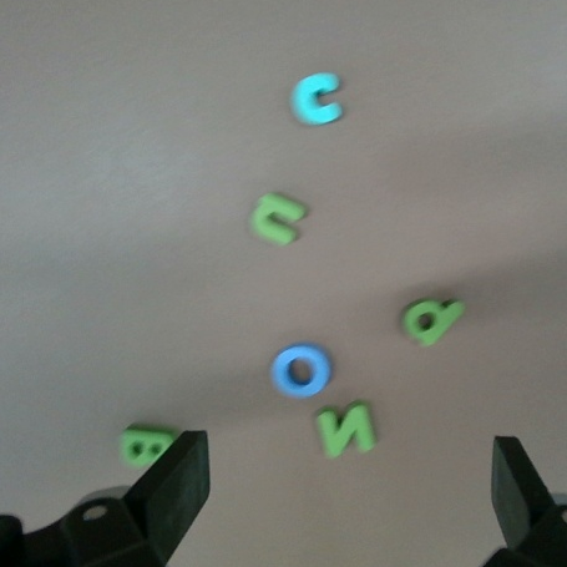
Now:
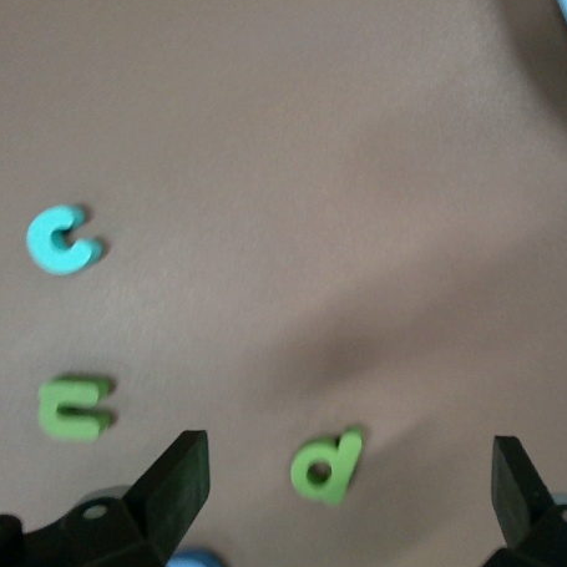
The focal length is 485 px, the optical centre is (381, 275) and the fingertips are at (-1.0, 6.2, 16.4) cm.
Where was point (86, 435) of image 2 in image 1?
[281, 240]
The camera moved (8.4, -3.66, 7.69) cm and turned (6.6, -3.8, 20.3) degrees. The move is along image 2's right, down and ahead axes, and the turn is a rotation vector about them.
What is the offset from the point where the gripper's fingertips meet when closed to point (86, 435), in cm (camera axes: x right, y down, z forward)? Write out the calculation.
Same point in image 1: (281, 240)
Lens distortion: small
With the camera's turn undone = (281, 240) rotated by (-6.6, 3.8, -20.3) degrees = (317, 326)
Shift in x = 317 − 86 = 231 px
Pixels from centre = 317 − 381 = -64 px
Depth = (focal length × move right − pixels from centre × move ahead) / shift = (485 × 8.4 − (-64) × 7.69) / 231 = (4074 − (-492.16)) / 231 = 4566.16 / 231 = 19.8 cm
Right of the camera ≈ -12.2 cm
Down from the camera ≈ 6.6 cm
Offset = (right, down, depth) − fingertips = (-12.2, 6.6, 19.8) − (-1.0, 6.2, 16.4) = (-11.2, 0.4, 3.4) cm
Would the fingertips close on that exact spot? no
